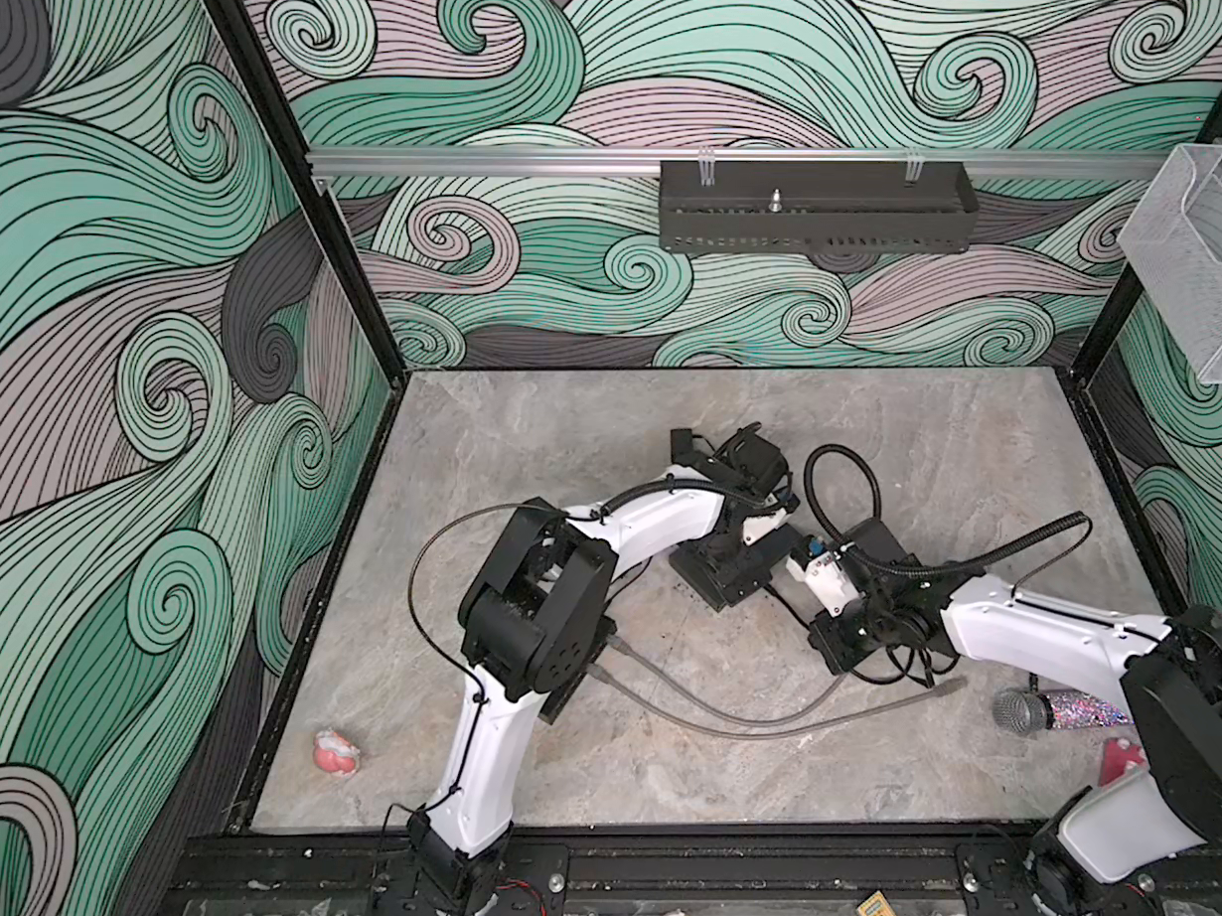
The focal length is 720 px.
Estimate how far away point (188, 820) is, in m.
0.775
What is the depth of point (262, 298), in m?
0.923
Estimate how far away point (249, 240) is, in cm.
89.6
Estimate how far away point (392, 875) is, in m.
0.747
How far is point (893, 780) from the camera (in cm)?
82.0
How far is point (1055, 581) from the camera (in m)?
0.980
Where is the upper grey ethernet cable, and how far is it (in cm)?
(684, 688), 88.6 cm
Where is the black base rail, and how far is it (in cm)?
(530, 879), 75.4 cm
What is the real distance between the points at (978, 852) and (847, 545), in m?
0.364
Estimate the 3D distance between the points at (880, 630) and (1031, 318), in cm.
73.5
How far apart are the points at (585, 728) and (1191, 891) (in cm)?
67.5
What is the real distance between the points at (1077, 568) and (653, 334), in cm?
73.5
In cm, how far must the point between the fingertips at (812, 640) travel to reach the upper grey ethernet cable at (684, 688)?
16.9
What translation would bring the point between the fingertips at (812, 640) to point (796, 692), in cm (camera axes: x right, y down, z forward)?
-2.2, 6.1, -1.4
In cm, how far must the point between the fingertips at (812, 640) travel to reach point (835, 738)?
11.5
